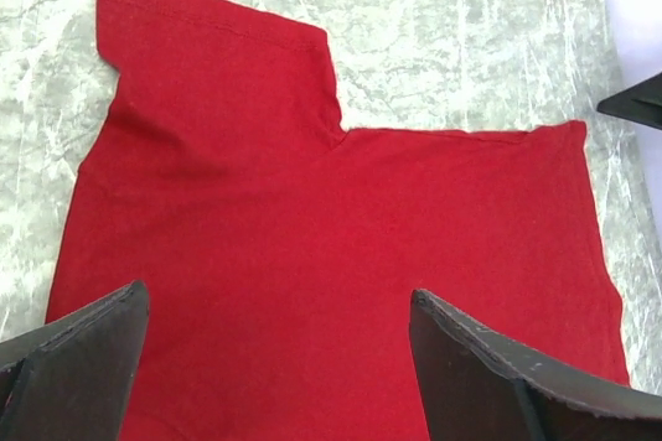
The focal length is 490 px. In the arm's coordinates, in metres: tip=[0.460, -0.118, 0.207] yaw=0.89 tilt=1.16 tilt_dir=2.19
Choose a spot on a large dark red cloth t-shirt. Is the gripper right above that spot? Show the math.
Large dark red cloth t-shirt: pixel (279, 232)
Spot straight below the gripper: (135, 317)
Gap right in the image ~ 0.099 m
Gap up in the image ~ 0.066 m
Image right, in the arm's axes = (cos(yaw), sin(yaw)) = (cos(0.89), sin(0.89)) = (0.629, 0.777)
Image up, in the arm's axes = (-sin(yaw), cos(yaw)) = (-0.777, 0.629)
Move = gap right * image right + gap up * image up = 0.099 * (0.629, 0.777) + 0.066 * (-0.777, 0.629) = (0.011, 0.118) m
Target = tip + move = (0.460, -0.118) + (0.011, 0.118) = (0.471, 0.000) m
Distance to move = sqrt(0.011**2 + 0.118**2) = 0.119 m
Lined up (within 0.02 m)? 0.119 >= 0.02, so no
